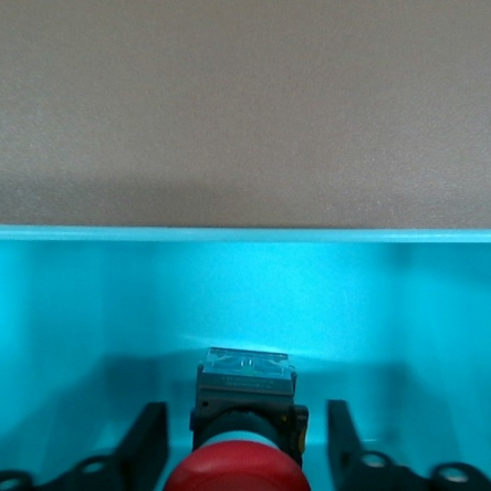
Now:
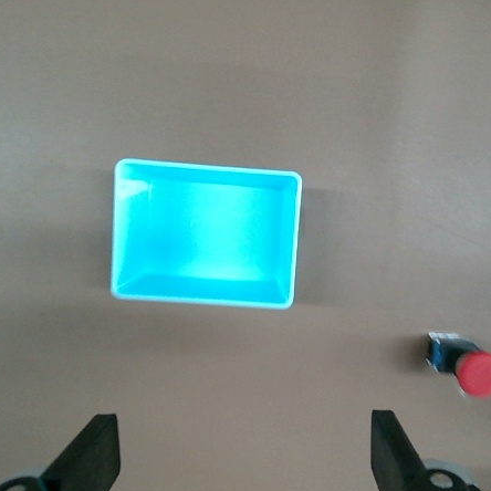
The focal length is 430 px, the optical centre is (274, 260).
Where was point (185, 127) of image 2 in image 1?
[177, 126]
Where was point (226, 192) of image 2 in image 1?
[279, 266]
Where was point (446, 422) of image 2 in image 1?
out of view
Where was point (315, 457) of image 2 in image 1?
out of view
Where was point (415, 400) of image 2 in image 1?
out of view
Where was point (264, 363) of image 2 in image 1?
out of view
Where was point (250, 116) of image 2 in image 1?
[328, 90]
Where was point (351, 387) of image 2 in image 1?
out of view
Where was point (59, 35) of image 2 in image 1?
out of view
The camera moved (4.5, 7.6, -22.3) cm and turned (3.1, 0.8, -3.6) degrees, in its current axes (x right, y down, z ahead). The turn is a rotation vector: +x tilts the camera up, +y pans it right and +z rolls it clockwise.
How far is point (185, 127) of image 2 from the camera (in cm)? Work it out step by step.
In image 1: (177, 126)
Lens distortion: small
Corrected for the turn = (177, 126) rotated by (-3.1, -0.8, 3.6) degrees = (180, 145)
Parallax in y = 145 - 127 = 18 px
Pixels from centre = 145 - 260 = -115 px
Depth = (focal length · move down - pixels from centre · move ahead) / parallax = (430 · 7.6 - (-115) · (-22.3)) / 18 = (3268 - 2564.5) / 18 = 703.5 / 18 = 39.1 cm
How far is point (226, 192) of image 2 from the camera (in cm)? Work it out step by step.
In image 1: (279, 266)
Lens distortion: small
Corrected for the turn = (279, 266) rotated by (-3.1, -0.8, 3.6) degrees = (272, 289)
Parallax in y = 289 - 192 = 97 px
Pixels from centre = 289 - 260 = 29 px
Depth = (focal length · move down - pixels from centre · move ahead) / parallax = (430 · 7.6 - 29 · (-22.3)) / 97 = (3268 - (-646.7)) / 97 = 3914.7 / 97 = 40.4 cm
